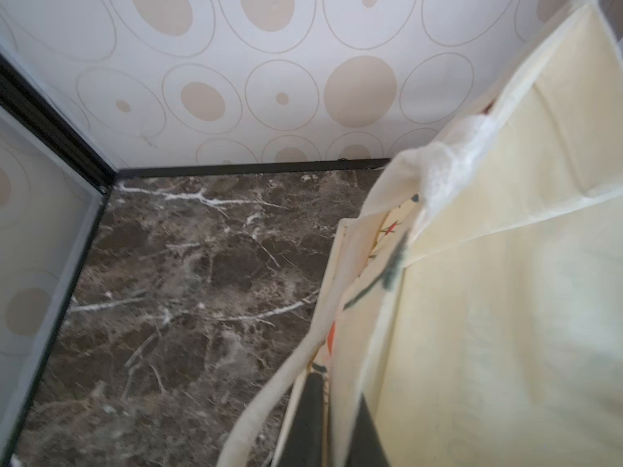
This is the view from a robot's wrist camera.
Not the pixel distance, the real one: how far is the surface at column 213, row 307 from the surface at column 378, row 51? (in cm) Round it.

Best guess: 37 cm.

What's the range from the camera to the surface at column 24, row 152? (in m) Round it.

It's roughly 0.40 m from the lens.

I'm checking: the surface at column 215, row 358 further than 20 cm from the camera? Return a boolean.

true

